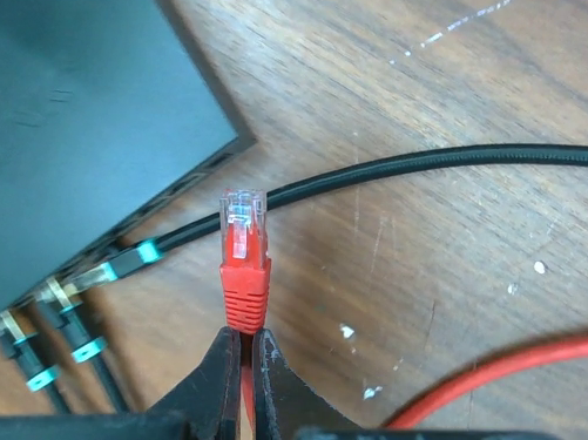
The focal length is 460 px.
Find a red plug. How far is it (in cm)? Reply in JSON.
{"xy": [245, 266], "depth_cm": 12.7}
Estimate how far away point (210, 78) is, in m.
0.150
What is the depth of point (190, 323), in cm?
18.9
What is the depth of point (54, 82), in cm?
15.4
